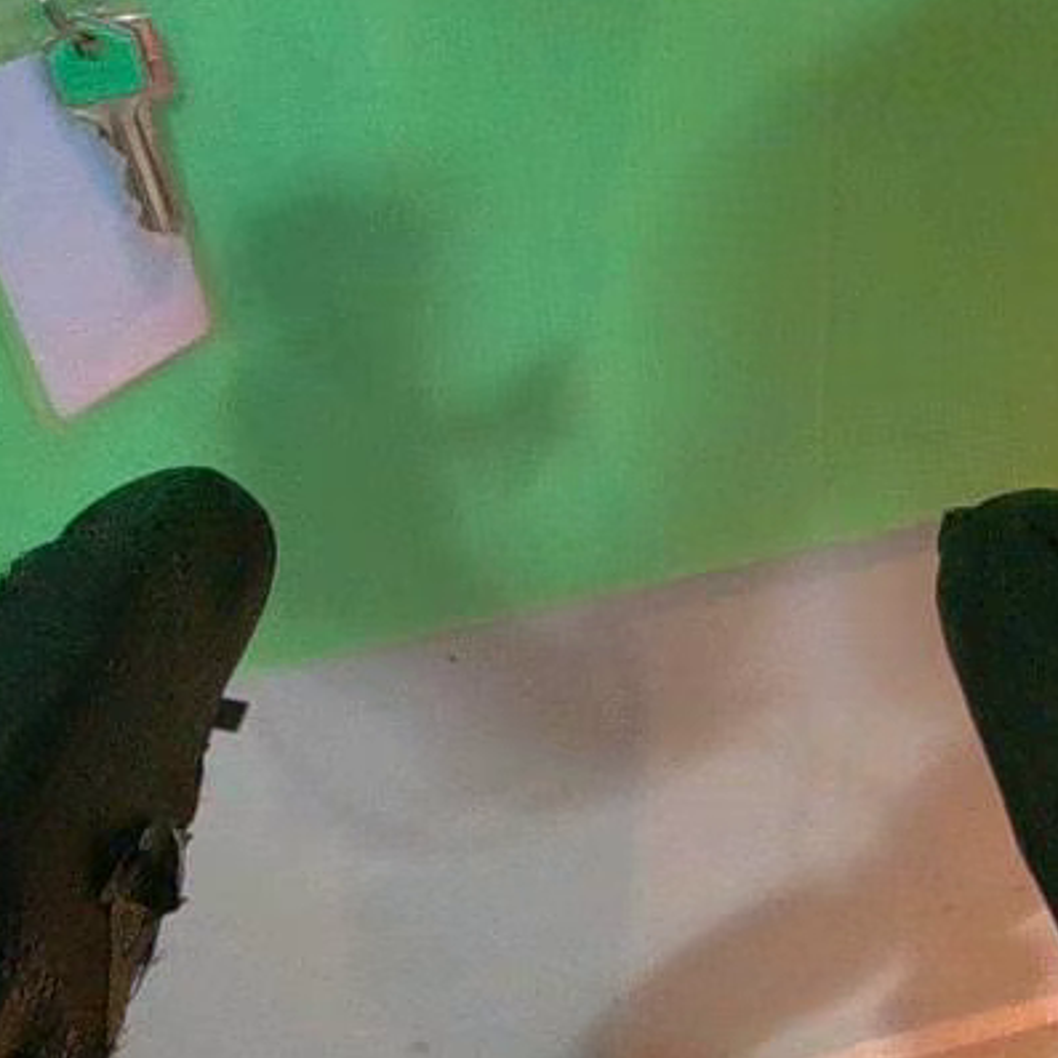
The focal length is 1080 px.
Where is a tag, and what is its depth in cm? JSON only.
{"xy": [105, 297], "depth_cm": 25.2}
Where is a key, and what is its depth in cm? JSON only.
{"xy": [99, 65], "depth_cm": 23.0}
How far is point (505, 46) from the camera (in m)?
0.266
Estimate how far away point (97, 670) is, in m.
0.068
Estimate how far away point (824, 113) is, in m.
0.291
